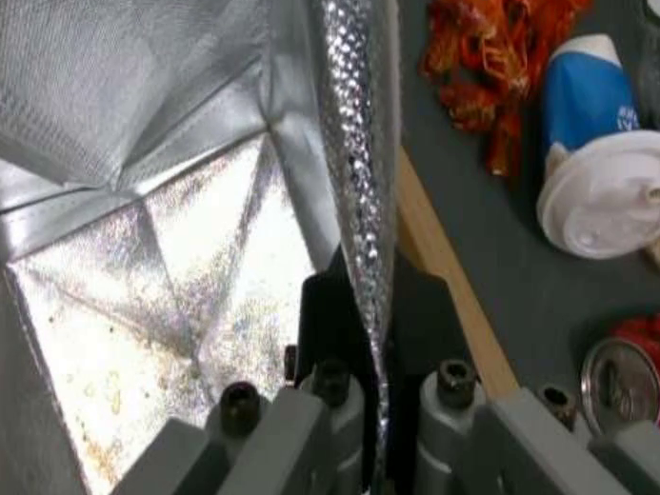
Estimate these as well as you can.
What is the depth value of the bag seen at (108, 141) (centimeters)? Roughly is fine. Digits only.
20

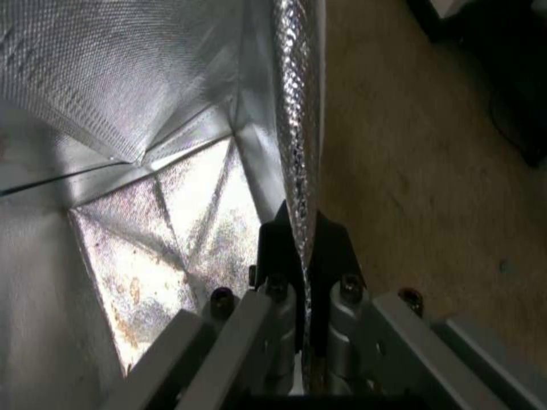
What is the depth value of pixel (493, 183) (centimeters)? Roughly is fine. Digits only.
72

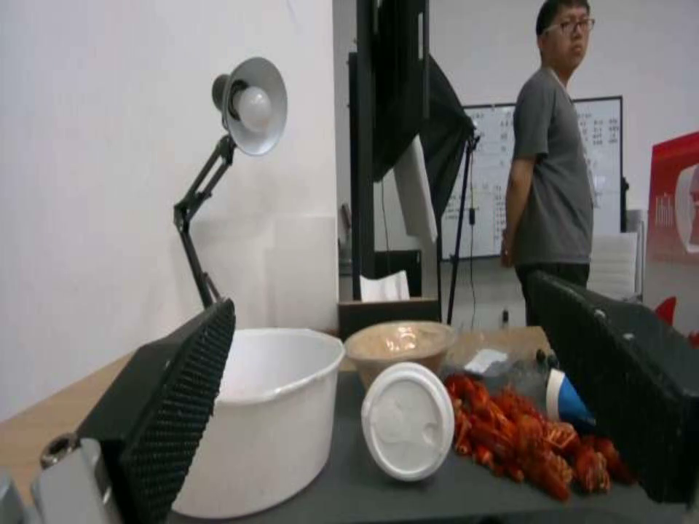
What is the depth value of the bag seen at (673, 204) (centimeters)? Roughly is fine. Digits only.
53

